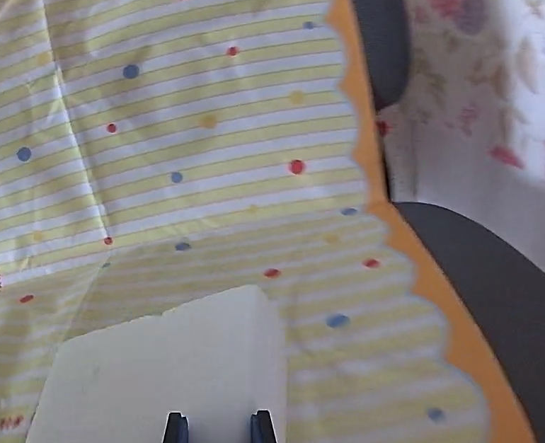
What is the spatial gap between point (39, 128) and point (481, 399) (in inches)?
16.91

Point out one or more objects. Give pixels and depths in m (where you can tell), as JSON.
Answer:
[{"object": "cloth-draped chair", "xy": [530, 332], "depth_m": 0.234}, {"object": "white foam block", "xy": [155, 382]}]

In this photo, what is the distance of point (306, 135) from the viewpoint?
1.394 feet

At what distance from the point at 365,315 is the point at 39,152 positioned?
34.1 centimetres

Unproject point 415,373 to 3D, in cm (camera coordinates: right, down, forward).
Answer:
(8.3, 8.1, 22.9)

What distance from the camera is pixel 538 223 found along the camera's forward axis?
56.1 cm

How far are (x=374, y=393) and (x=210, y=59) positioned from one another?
0.324m

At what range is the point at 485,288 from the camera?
0.280 meters

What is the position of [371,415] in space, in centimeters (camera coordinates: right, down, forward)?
(5.5, 9.8, 21.0)

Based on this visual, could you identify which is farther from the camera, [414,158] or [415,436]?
[414,158]

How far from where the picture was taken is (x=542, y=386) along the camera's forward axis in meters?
0.198

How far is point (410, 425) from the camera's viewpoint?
19.9 centimetres

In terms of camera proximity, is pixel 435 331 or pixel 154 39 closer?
pixel 435 331

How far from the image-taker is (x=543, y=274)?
281 millimetres

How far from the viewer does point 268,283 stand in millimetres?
340

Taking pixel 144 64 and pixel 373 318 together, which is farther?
pixel 144 64

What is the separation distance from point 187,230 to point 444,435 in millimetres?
320

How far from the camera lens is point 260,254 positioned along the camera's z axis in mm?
384
